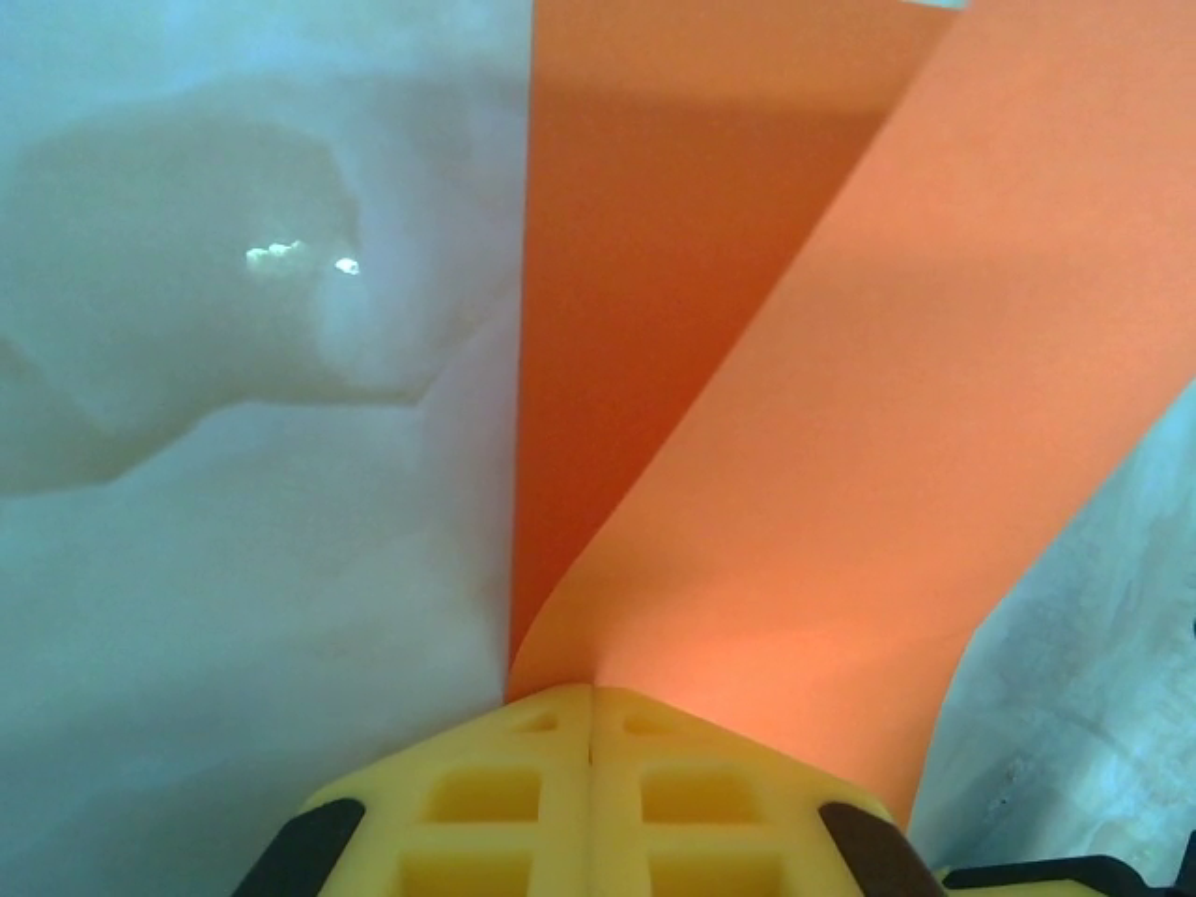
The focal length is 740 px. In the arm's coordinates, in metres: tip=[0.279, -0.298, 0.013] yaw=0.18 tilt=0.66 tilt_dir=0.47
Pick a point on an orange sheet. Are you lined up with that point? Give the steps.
Orange sheet: pixel (974, 337)
Going straight down, the gripper lands at: (587, 719)
Gap right in the image ≈ 0.075 m
Gap up in the image ≈ 0.045 m
Image right, in the arm's axes = (cos(yaw), sin(yaw)) = (cos(0.18), sin(0.18)) = (0.984, 0.179)
Image up, in the arm's axes = (-sin(yaw), cos(yaw)) = (-0.179, 0.984)
Move = gap right * image right + gap up * image up = 0.075 * (0.984, 0.179) + 0.045 * (-0.179, 0.984) = (0.066, 0.058) m
Goal = tip + move = (0.279, -0.298) + (0.066, 0.058) = (0.345, -0.240) m
Distance to move = sqrt(0.066^2 + 0.058^2) = 0.088 m
Lined up (within 0.02 m)? 0.088 >= 0.02, so no
